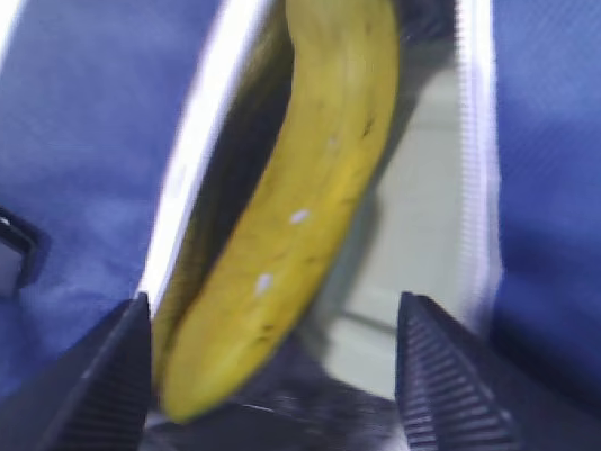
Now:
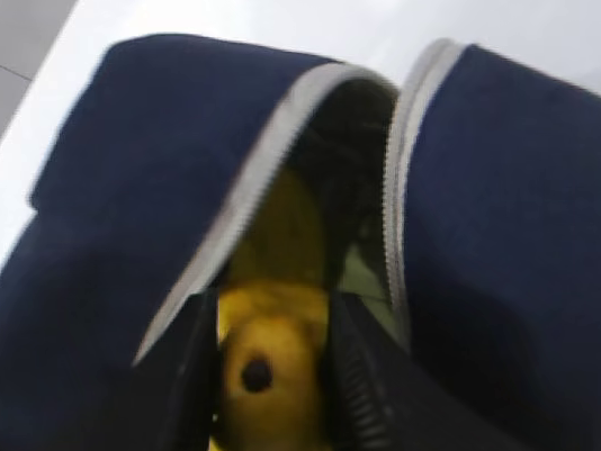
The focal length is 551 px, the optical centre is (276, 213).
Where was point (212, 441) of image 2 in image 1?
on the gripper
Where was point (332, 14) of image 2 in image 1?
out of view
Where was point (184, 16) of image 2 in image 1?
out of view
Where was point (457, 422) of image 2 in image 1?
on the gripper
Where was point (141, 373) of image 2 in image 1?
on the gripper
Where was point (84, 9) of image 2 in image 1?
out of view
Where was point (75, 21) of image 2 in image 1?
out of view
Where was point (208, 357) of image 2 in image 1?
on the gripper
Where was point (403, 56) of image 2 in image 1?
out of view
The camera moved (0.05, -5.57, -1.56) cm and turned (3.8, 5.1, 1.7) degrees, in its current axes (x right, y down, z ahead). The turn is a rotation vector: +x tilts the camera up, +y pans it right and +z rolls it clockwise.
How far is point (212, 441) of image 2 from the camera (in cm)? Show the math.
Match in image 1: it moves with the camera, so can't triangulate
Estimated depth: about 10.2 cm
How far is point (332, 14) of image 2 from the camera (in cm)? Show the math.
Match in image 1: out of view, so can't triangulate
Estimated depth: about 38.3 cm
